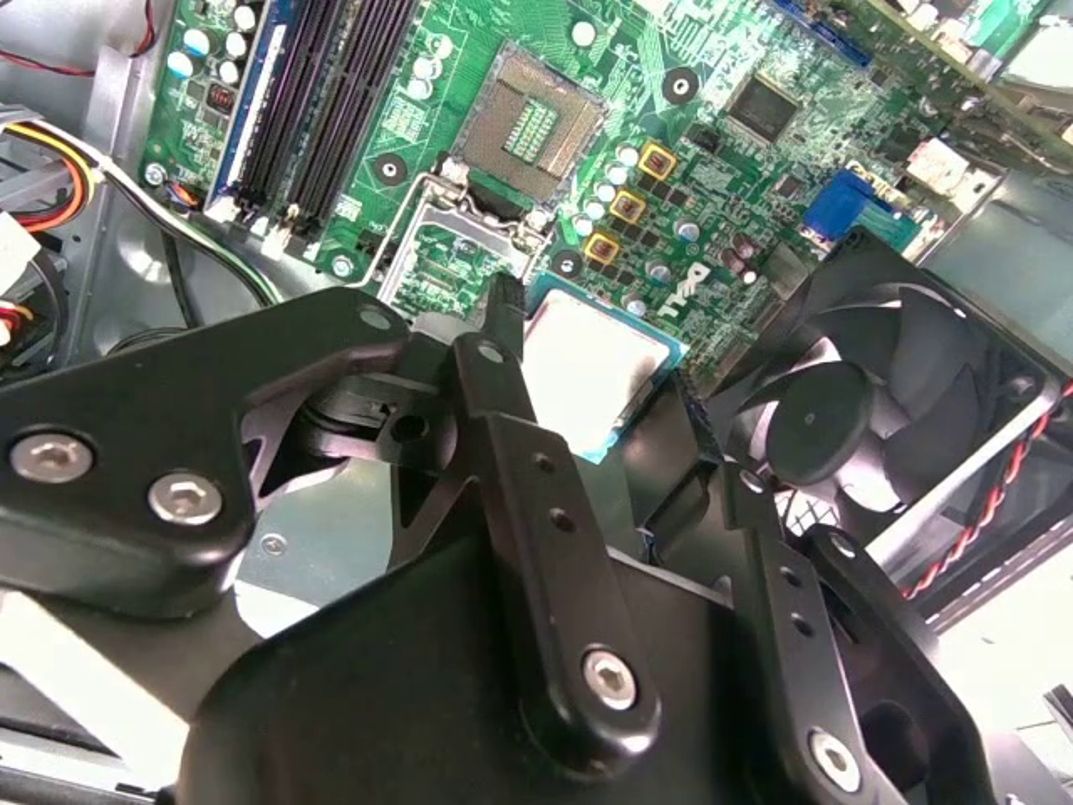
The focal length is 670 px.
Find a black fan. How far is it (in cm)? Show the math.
Pixel: (865, 406)
Opposite edges: (787, 483), (953, 308)
Size in pixels = sqrt((953 - 787)^2 + (483 - 308)^2) = 241 px
Physical size ≈ 6.0 cm
Depth = focal length * physical size / size in pixels = 670 * 6.0 / 241 = 16.7 cm
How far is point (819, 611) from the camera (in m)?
0.089
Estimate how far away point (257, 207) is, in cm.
23.4
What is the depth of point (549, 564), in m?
0.072
